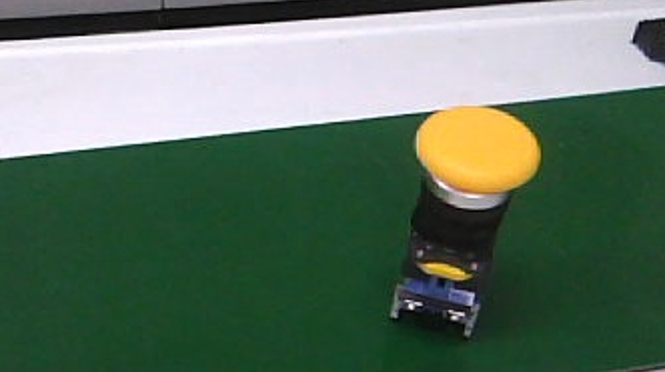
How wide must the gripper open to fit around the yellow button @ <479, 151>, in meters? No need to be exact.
0.04m.
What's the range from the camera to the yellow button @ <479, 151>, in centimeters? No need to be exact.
30cm.
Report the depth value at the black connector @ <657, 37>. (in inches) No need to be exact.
23in.
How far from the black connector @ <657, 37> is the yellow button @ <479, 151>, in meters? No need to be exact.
0.34m.
